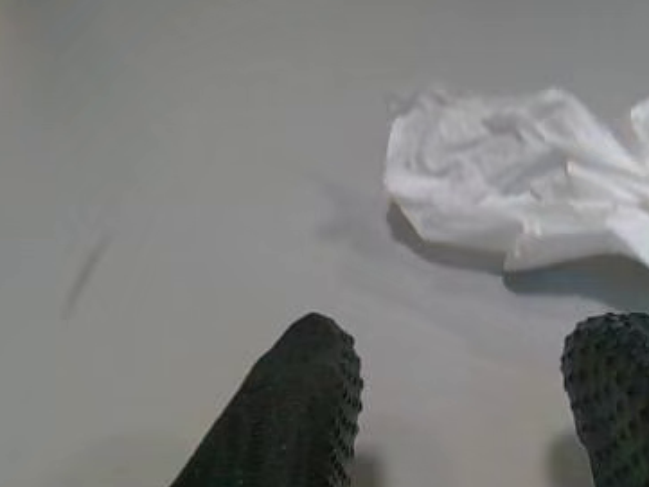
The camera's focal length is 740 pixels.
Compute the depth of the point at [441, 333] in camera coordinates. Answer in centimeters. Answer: 16.4cm
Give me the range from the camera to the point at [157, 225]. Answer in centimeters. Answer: 22.2cm
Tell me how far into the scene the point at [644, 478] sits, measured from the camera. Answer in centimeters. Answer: 7.1cm
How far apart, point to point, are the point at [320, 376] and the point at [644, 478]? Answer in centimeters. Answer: 3.6cm
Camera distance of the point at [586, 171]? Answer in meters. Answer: 0.155m
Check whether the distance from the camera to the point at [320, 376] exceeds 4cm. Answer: yes
